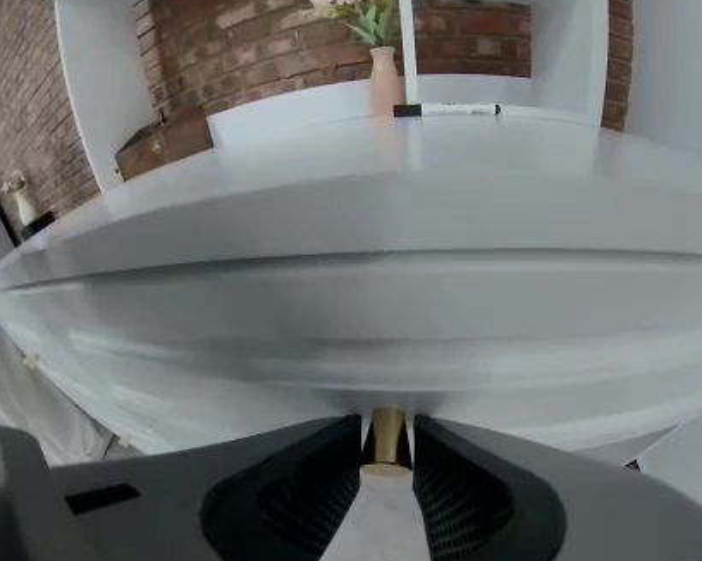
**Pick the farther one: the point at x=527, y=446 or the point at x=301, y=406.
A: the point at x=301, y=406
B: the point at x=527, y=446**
A

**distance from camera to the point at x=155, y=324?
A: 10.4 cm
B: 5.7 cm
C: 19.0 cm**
A

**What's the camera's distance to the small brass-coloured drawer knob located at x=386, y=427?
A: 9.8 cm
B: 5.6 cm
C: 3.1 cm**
A

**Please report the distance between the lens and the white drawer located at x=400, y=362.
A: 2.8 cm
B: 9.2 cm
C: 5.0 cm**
B

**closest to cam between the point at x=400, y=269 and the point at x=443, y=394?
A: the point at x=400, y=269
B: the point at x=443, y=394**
A

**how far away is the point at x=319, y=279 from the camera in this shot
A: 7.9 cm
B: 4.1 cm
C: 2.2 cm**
A

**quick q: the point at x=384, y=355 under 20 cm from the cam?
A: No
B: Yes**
B

